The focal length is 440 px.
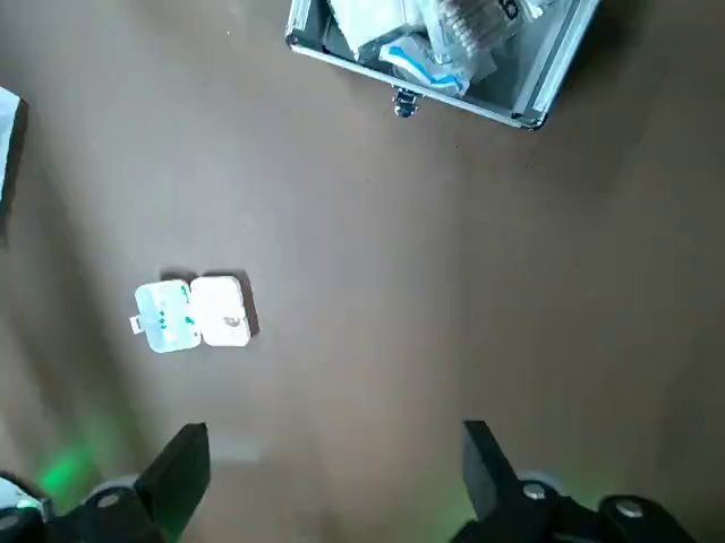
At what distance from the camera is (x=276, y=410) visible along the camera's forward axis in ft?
2.342

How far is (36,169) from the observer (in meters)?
0.639

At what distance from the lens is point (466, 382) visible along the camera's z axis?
0.631 meters

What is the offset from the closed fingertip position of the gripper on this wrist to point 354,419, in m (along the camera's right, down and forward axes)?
(-0.007, 0.176, 0.536)

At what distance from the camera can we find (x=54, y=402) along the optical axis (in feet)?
2.650

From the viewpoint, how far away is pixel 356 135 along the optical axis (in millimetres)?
537

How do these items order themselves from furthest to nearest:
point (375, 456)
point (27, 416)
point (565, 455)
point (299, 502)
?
point (27, 416), point (299, 502), point (375, 456), point (565, 455)

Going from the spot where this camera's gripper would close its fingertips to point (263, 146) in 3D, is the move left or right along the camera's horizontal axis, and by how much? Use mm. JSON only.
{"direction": "left", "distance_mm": 121}

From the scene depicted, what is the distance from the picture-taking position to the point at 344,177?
0.559 meters

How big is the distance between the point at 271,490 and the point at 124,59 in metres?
0.717

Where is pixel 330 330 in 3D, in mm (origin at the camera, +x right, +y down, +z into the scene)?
(-49, 84, 642)

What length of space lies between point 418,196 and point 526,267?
0.539 ft

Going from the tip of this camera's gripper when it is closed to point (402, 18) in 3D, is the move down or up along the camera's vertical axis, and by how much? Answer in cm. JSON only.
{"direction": "up", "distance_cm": 30.6}

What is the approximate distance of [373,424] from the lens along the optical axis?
0.689 metres

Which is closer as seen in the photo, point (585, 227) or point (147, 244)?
point (585, 227)

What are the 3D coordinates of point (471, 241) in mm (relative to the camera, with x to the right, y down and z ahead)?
(137, -41, 557)

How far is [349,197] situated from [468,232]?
158 mm

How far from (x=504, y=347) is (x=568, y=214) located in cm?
19.7

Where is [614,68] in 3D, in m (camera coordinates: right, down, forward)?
(0.267, -0.219, 0.463)

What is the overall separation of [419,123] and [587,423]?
47.5 cm

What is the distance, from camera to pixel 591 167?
1.644 ft

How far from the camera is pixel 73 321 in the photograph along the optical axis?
731 mm

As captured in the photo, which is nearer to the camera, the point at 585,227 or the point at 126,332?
the point at 585,227

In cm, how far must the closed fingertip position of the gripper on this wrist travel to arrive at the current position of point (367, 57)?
39.0

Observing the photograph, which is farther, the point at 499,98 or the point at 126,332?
the point at 126,332

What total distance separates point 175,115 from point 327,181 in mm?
220

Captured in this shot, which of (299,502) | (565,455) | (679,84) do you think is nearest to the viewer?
(679,84)
